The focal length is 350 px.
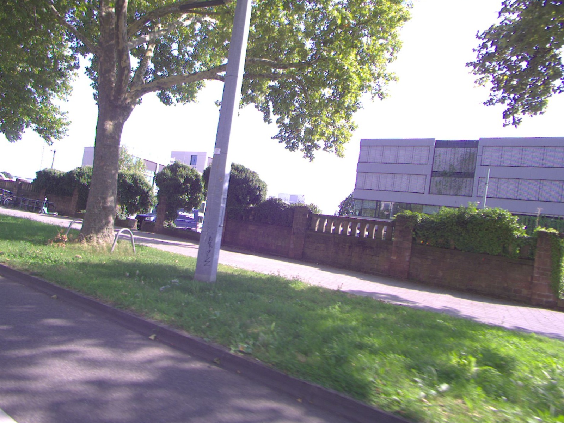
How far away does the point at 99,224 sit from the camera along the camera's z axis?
961 centimetres

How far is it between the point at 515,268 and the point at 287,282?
906cm

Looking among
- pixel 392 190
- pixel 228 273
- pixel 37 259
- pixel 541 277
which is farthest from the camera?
pixel 392 190

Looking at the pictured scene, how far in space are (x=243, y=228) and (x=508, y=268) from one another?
11.6 metres

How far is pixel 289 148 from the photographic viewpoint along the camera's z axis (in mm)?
16788

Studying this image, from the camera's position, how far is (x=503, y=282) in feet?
41.6

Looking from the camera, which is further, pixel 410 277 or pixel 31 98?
pixel 31 98

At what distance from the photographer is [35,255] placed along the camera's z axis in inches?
294

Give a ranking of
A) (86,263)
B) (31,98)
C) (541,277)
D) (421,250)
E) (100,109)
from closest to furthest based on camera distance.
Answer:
(86,263) → (100,109) → (541,277) → (421,250) → (31,98)

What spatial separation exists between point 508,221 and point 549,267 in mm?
1889

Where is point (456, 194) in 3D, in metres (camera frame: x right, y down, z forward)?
(22.18, -2.13, 45.39)

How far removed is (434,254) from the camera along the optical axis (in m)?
13.8

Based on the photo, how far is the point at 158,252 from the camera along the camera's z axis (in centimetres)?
1104

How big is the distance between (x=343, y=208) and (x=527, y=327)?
60.2m

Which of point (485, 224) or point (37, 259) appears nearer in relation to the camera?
point (37, 259)

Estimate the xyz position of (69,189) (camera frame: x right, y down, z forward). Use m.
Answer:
(-16.08, -1.58, 25.74)

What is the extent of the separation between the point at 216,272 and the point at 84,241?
13.6ft

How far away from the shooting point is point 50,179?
27.4 m

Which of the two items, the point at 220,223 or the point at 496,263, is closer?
the point at 220,223

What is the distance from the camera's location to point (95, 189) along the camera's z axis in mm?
9682

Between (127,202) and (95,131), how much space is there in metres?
14.8

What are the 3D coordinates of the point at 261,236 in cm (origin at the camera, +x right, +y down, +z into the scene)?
(-106, 123, 1760)

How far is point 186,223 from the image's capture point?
1111 inches
